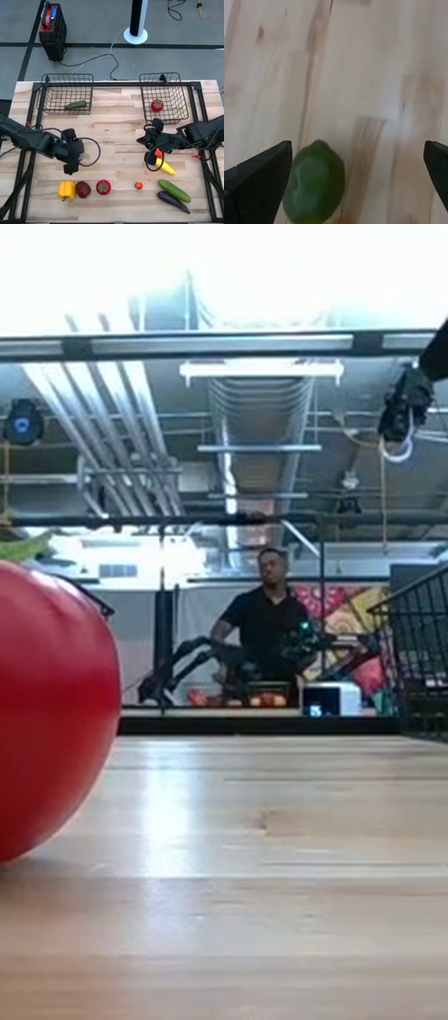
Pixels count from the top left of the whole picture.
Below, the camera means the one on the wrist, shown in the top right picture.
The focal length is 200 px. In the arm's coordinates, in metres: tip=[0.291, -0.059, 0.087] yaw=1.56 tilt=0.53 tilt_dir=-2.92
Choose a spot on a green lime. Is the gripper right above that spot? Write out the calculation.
Green lime: at (315, 182)
Going straight down, the gripper lands at: (364, 148)
Gap right in the image ≈ -0.040 m
Gap up in the image ≈ -0.028 m
Image right, in the arm's axes = (cos(yaw), sin(yaw)) = (cos(1.56), sin(1.56)) = (0.011, 1.000)
Image up, in the arm's axes = (-sin(yaw), cos(yaw)) = (-1.000, 0.011)
Move = gap right * image right + gap up * image up = -0.040 * (0.011, 1.000) + (-0.028) * (-1.000, 0.011) = (0.028, -0.040) m
New position = tip + move = (0.291, -0.059) + (0.028, -0.040) = (0.319, -0.099) m
Length of the move = sqrt(0.028^2 + (-0.040)^2) = 0.049 m
Lined up (within 0.02 m)? 0.049 >= 0.02, so no
